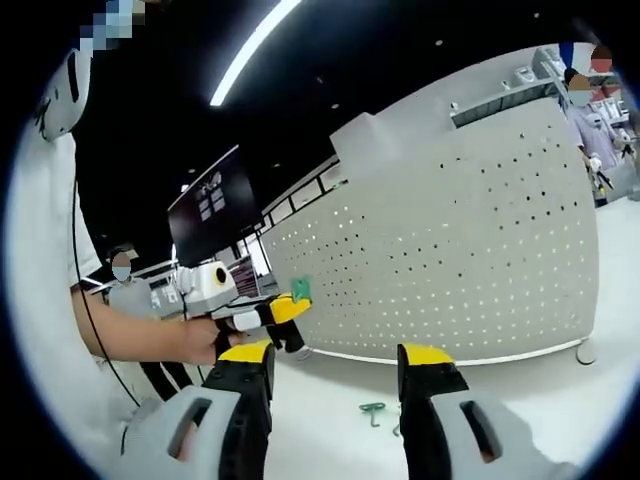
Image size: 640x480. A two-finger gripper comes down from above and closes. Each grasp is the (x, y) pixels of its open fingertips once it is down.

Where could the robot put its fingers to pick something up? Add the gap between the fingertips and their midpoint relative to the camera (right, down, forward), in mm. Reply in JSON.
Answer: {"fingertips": [[368, 400], [378, 418]], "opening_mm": 54, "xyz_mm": [70, 275, 274]}

